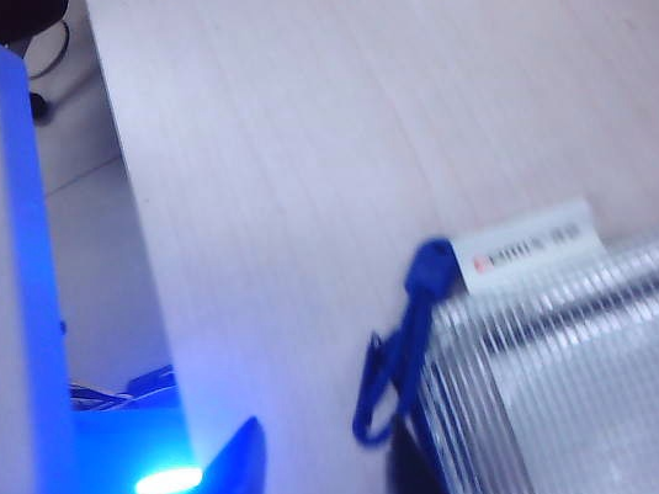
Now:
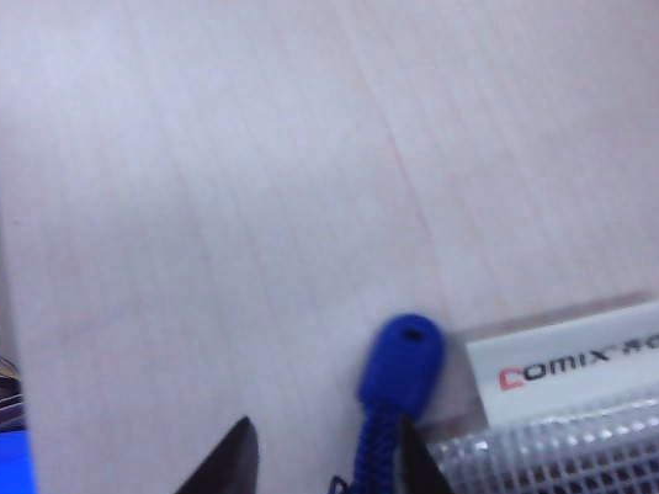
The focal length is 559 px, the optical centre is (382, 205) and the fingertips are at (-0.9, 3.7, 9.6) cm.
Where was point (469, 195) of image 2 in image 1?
[452, 152]
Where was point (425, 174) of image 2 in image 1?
[423, 142]
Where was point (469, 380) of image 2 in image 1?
[458, 268]
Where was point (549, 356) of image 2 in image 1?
[505, 245]
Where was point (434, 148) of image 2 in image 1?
[428, 124]
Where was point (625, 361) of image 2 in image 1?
[554, 244]
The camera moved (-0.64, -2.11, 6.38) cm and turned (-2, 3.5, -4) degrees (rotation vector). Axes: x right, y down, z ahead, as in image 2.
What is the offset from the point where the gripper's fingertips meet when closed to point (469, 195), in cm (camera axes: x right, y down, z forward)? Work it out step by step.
In image 1: (452, 152)
Lens distortion: small
With the camera's turn undone = (452, 152) rotated by (2, -3.5, 4) degrees = (422, 136)
Shift in y = 136 - 195 = -59 px
Pixels from centre = 136 - 205 = -69 px
Depth = (focal length * move down - pixels from centre * move ahead) / shift = (559 * (-2.11) - (-69) * 6.38) / (-59) = (-1179.49 - (-440.22)) / (-59) = -739.27 / (-59) = 12.5 cm
Right of the camera = (x - centre x) * depth / focal length = (469 - 382) * 12.5 / 559 = 1.9 cm
Down from the camera = (y - centre y) * depth / focal length = (195 - 205) * 12.5 / 559 = -0.2 cm
From the fingertips = (right, down, depth) - fingertips = (1.9, -0.2, 12.5) - (-0.9, 3.7, 9.6) = (2.8, -3.9, 2.9) cm
Between the fingers? no
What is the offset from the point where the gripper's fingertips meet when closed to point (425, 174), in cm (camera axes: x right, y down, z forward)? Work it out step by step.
In image 1: (423, 142)
Lens distortion: small
With the camera's turn undone = (423, 142) rotated by (2, -3.5, 4) degrees = (394, 124)
Shift in y = 124 - 174 = -50 px
Pixels from centre = 124 - 205 = -81 px
Depth = (focal length * move down - pixels from centre * move ahead) / shift = (559 * (-2.11) - (-81) * 6.38) / (-50) = (-1179.49 - (-516.78)) / (-50) = -662.71 / (-50) = 13.3 cm
Right of the camera = (x - centre x) * depth / focal length = (425 - 382) * 13.3 / 559 = 1.0 cm
Down from the camera = (y - centre y) * depth / focal length = (174 - 205) * 13.3 / 559 = -0.7 cm
From the fingertips = (right, down, depth) - fingertips = (1.0, -0.7, 13.3) - (-0.9, 3.7, 9.6) = (1.9, -4.4, 3.7) cm
Between the fingers? no
